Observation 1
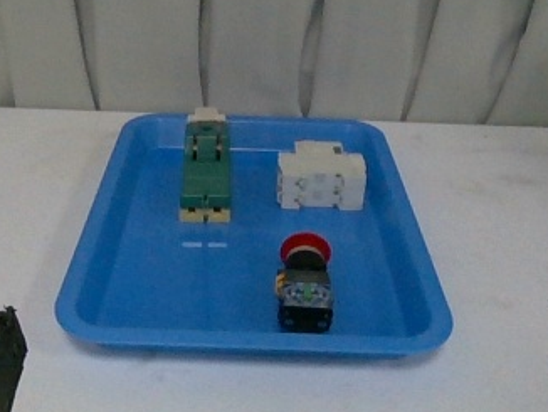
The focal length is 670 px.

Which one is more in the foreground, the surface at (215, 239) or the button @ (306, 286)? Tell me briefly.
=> I'd say the button @ (306, 286).
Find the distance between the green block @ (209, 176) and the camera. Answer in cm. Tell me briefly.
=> I'd estimate 58.4 cm.
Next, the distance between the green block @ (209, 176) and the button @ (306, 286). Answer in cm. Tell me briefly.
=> 16.3 cm
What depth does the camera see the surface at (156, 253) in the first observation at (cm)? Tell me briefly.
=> Close to 53.8 cm.
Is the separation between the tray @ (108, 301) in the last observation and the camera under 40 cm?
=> no
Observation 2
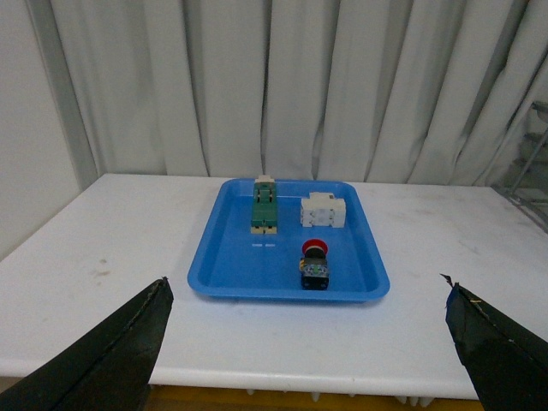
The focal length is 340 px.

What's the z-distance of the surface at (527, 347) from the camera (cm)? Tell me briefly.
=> The camera is 7.3 cm from the surface at (527, 347).
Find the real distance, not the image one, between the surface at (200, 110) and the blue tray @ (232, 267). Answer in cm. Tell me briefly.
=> Roughly 33.1 cm.
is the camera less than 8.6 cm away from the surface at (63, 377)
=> yes
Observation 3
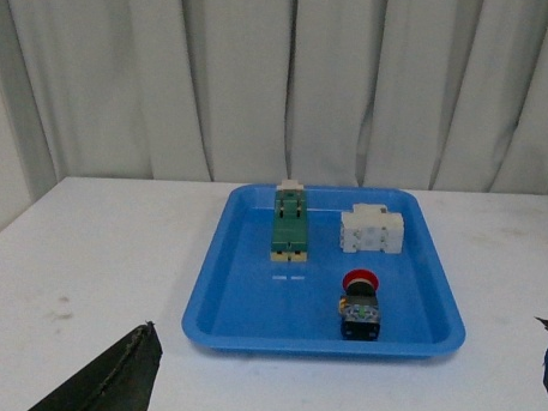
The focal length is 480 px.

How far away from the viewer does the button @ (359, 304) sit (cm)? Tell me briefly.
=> Depth: 45.5 cm.
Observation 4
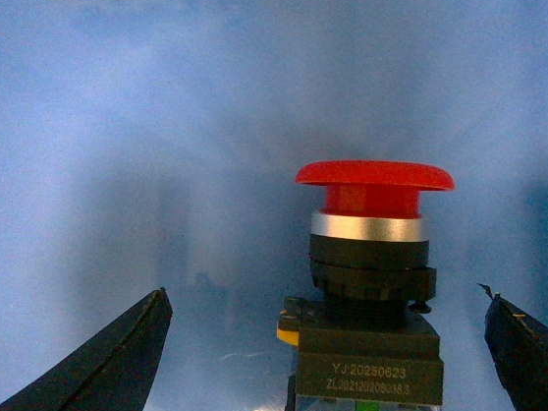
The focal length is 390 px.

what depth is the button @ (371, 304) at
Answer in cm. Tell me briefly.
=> Roughly 8.6 cm from the viewpoint.
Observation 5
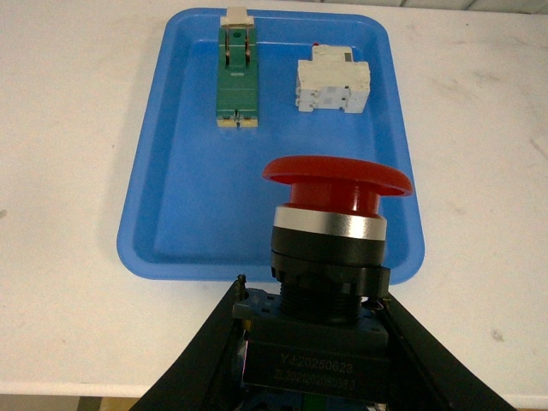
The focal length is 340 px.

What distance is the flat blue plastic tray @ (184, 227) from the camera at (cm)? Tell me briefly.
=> It's roughly 32.0 cm from the lens.
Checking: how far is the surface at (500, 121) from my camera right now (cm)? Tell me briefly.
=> About 38.8 cm from the camera.
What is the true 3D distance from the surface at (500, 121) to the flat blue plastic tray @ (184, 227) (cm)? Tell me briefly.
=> About 37.1 cm.
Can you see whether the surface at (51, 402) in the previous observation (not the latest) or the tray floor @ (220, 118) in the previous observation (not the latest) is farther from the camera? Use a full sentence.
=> The tray floor @ (220, 118) in the previous observation (not the latest) is deeper.
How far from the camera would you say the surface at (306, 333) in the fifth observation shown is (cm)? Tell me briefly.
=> 7.4 cm.
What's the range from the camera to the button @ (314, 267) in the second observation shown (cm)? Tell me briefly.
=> 46.0 cm or so.
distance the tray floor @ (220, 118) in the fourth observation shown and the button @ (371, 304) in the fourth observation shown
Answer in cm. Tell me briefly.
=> 7.4 cm
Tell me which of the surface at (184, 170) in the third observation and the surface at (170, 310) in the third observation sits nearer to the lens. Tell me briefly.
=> The surface at (170, 310) in the third observation sits closer.
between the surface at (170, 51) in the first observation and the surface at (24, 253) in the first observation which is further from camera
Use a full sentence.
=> That would be the surface at (170, 51) in the first observation.
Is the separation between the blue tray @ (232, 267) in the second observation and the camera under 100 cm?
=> yes
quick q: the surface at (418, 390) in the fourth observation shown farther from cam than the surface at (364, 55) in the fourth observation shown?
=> no
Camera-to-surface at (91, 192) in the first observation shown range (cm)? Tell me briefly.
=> About 60.5 cm.
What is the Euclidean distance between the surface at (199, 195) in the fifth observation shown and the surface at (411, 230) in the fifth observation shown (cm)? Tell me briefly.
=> I'd say 19.9 cm.
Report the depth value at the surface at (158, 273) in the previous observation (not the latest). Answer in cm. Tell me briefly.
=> Around 12.2 cm.
